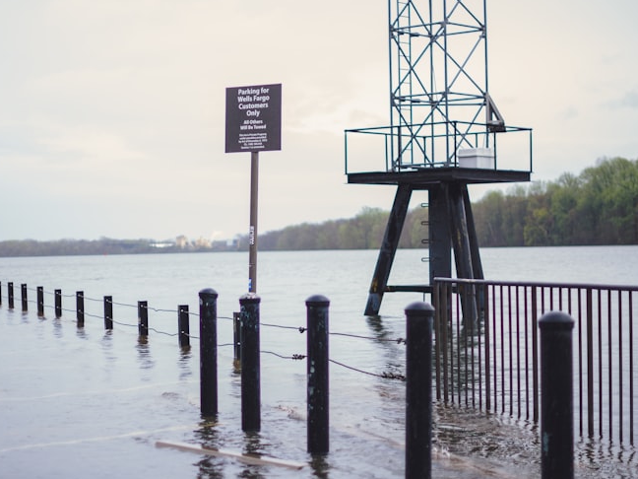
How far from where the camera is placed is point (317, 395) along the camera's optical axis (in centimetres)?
791

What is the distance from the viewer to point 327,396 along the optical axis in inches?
313

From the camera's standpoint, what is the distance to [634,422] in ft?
37.1

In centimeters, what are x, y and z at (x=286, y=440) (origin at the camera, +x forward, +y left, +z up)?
(869, 30, -184)

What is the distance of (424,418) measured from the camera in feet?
21.6

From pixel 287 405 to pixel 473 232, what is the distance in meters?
17.6

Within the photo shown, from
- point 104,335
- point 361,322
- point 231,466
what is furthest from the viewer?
point 361,322

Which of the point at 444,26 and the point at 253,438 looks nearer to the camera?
the point at 253,438

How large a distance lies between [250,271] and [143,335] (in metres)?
8.39

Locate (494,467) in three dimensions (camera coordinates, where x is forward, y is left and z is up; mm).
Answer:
(7652, -1399, -1819)

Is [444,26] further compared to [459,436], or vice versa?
[444,26]

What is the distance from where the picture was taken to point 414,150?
81.8 ft

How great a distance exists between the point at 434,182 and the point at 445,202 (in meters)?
0.60

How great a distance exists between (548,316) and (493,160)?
19298 mm

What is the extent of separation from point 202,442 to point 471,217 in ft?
67.6

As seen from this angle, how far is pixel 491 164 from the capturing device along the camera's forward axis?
24.2 m

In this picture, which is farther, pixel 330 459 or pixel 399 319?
pixel 399 319

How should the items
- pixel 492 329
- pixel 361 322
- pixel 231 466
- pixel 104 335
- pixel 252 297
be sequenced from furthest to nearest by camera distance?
pixel 361 322
pixel 104 335
pixel 492 329
pixel 252 297
pixel 231 466

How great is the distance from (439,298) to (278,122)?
3542 millimetres

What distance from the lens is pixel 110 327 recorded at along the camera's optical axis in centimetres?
2270

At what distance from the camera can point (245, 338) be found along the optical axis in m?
8.91

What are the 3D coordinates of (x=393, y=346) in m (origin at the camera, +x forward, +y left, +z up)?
(20.77, -1.61, -2.32)

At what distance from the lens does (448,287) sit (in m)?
10.5
